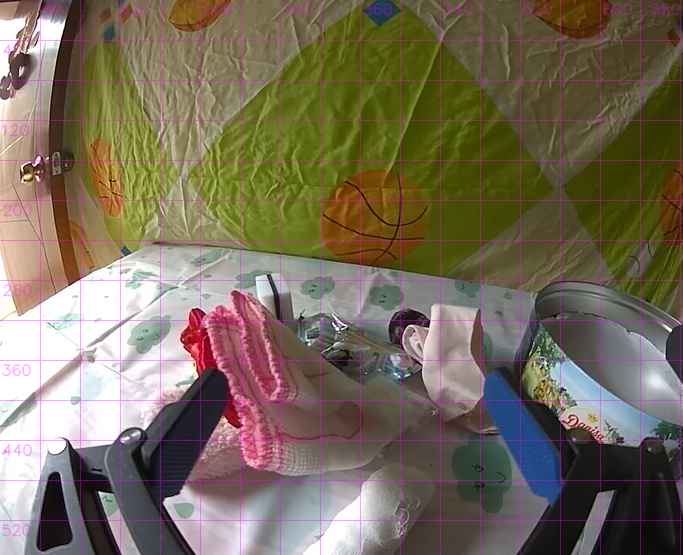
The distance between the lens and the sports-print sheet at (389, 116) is 0.342 m.
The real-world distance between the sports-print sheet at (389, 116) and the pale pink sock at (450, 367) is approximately 0.299 m.
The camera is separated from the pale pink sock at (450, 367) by 0.212 m.
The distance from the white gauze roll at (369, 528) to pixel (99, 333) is 0.333 m.
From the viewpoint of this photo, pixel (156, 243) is 0.541 m away.
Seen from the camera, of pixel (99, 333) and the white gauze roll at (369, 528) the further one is pixel (99, 333).
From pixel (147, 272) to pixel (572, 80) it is 0.682 m.
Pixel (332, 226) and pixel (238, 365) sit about 0.311 m from each other.
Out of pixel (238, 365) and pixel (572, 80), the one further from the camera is pixel (572, 80).
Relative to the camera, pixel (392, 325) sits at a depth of 0.287 m.
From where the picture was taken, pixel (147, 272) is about 0.418 m away.
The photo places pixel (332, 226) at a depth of 0.428 m.
